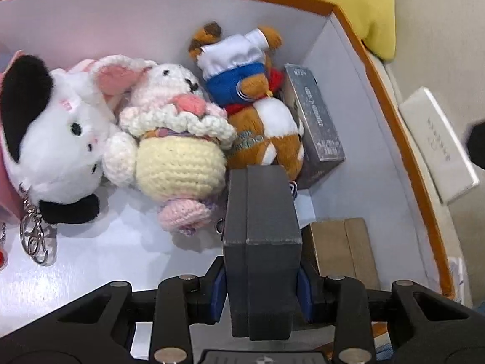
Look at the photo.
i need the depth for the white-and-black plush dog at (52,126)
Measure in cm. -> 13 cm
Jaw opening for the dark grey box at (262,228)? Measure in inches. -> 1 in
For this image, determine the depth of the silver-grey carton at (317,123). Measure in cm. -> 22 cm
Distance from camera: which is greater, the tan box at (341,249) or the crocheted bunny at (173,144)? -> The tan box
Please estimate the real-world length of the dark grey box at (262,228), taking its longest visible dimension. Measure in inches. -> 3 in
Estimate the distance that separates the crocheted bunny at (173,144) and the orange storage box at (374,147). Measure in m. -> 0.12 m
